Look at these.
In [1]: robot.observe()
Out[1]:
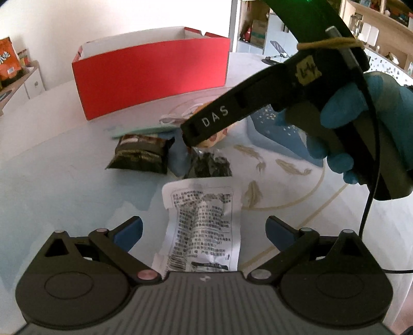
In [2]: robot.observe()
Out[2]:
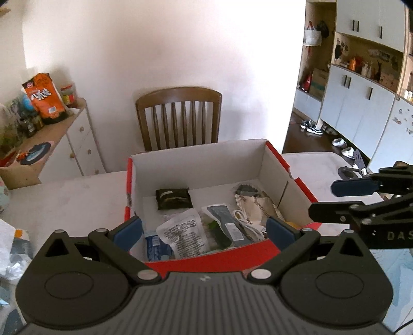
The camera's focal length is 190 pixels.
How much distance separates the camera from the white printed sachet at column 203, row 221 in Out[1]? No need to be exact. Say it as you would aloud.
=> fourteen centimetres
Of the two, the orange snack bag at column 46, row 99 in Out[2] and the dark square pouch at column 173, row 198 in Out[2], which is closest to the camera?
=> the dark square pouch
